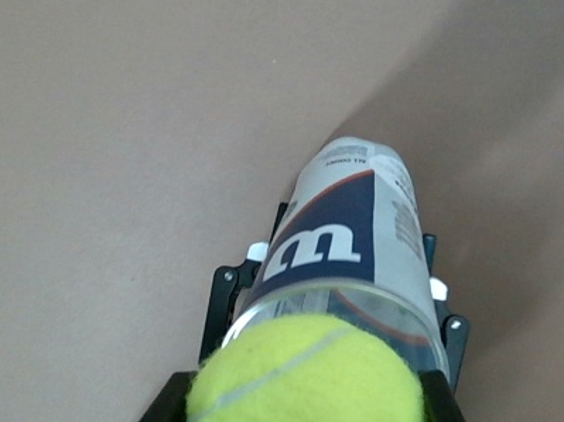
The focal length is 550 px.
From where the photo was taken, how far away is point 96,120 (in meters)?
0.374

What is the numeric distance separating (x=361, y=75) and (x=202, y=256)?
0.555 ft

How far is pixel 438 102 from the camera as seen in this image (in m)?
0.340

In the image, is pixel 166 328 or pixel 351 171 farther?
pixel 166 328

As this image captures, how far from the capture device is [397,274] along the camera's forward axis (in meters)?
0.202

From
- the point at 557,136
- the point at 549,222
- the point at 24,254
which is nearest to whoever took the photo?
the point at 557,136

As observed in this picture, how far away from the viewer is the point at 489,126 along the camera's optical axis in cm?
34.1

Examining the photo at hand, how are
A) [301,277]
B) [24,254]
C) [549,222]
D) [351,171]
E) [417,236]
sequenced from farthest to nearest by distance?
[24,254] → [549,222] → [351,171] → [417,236] → [301,277]

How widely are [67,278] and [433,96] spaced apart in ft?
0.962

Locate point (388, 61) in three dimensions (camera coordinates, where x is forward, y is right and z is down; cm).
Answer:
(33.6, 6.7, -9.4)

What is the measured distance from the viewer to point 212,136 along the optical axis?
368mm

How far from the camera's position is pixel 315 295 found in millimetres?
184

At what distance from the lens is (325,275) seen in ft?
0.629

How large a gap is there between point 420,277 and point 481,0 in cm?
19.2

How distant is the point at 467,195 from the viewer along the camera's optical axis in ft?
1.180

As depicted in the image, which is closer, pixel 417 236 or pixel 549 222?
pixel 417 236

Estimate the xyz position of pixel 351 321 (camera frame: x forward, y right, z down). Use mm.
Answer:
(177, 23, 36)

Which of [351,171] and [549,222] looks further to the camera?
[549,222]

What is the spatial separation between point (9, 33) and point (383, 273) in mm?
298

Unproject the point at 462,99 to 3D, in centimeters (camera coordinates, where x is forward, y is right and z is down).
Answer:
(33.7, 11.6, -7.1)

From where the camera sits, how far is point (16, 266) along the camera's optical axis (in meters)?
0.424

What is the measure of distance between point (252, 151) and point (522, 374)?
0.861 feet
